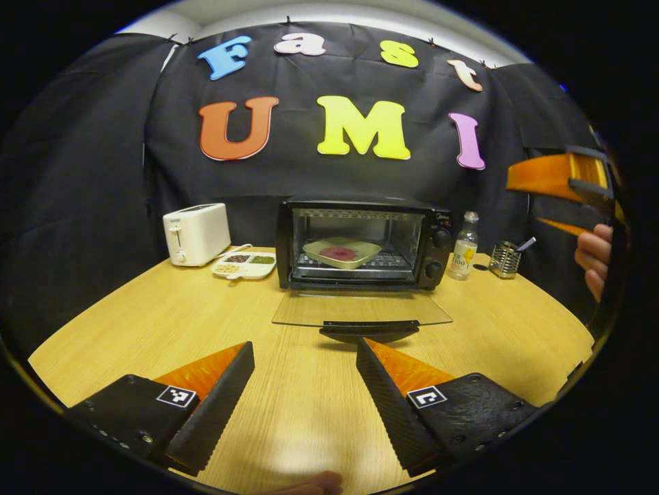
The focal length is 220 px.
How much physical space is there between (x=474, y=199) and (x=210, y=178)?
1018mm

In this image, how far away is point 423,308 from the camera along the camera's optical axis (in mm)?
382

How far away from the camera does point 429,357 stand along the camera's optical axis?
251 millimetres

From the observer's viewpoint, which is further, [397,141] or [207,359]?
[397,141]

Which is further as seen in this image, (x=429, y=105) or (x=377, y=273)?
(x=429, y=105)

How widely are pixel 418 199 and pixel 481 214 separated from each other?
1.062ft

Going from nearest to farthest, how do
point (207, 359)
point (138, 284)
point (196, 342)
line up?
point (207, 359) < point (196, 342) < point (138, 284)

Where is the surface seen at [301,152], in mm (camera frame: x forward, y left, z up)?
(675, 90, 363)

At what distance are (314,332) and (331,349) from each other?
1.89 inches

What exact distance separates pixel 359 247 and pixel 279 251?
19.8cm

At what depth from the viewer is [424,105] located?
2.097 ft

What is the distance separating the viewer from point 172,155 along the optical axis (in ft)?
1.923

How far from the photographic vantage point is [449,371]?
218 mm

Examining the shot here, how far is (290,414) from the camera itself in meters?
0.166

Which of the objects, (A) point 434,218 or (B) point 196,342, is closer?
(B) point 196,342

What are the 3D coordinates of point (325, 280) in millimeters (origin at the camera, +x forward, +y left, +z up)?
(434, 8, -76)

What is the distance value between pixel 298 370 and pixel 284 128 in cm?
77.6

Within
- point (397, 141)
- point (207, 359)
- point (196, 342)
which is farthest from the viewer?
point (397, 141)

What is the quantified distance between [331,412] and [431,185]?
31.60 inches

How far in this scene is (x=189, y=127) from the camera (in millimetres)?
571

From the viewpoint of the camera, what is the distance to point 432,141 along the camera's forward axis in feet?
2.209

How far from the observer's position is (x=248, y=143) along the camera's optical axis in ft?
2.118

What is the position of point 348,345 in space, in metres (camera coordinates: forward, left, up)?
(0.289, -0.030, -0.161)
